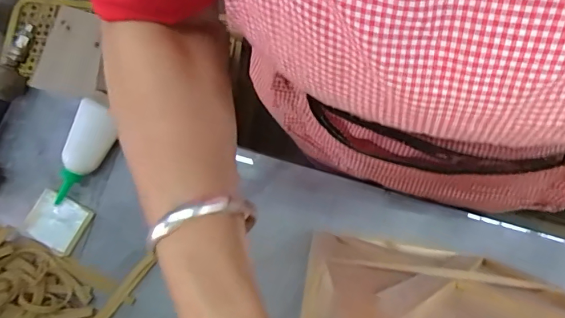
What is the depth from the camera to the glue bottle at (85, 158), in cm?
60.5
